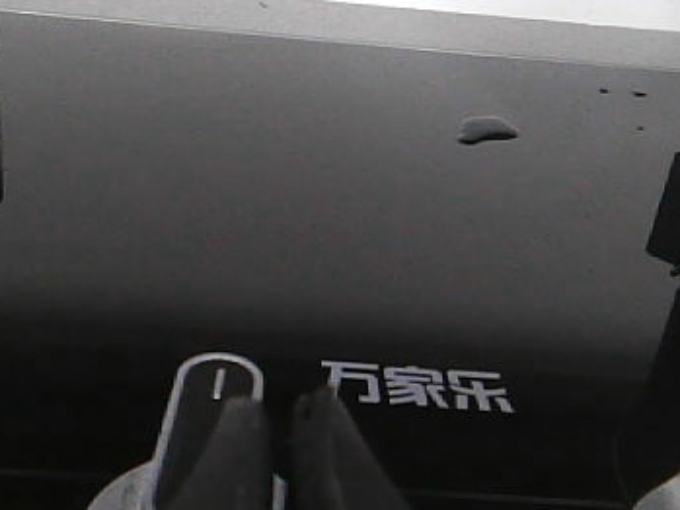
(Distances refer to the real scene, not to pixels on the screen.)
How far would I have to move to get from the spot at pixel (53,475) to the spot at pixel (347,12) in a straight line? Spell it out.
=> fifteen inches
The spot at pixel (53,475) vs the spot at pixel (643,34): is the first one farther from the camera? (yes/no)
=> no
Find the distance between the spot at pixel (347,12) and the camera. Spell it out.
=> twenty-one inches
